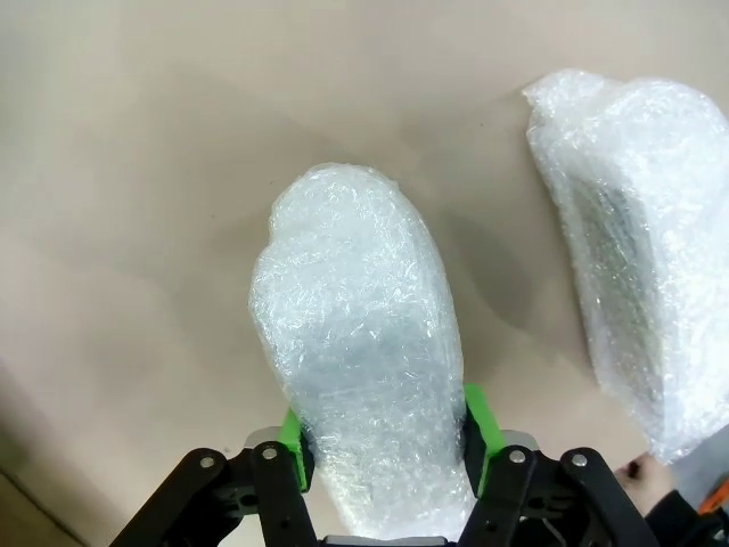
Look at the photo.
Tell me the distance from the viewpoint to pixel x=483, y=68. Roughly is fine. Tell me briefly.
Maybe 0.15 metres.
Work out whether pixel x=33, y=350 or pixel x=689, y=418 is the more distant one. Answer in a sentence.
It's pixel x=33, y=350.
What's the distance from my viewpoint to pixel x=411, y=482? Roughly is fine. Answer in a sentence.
The depth is 0.12 metres.
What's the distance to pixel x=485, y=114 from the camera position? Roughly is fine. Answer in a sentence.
The depth is 0.16 metres.
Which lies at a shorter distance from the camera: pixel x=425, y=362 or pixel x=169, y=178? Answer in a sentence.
It's pixel x=425, y=362.
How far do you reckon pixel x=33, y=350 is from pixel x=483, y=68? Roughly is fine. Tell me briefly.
About 0.29 metres.
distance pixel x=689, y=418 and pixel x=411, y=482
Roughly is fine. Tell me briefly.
About 0.12 metres, straight-line.
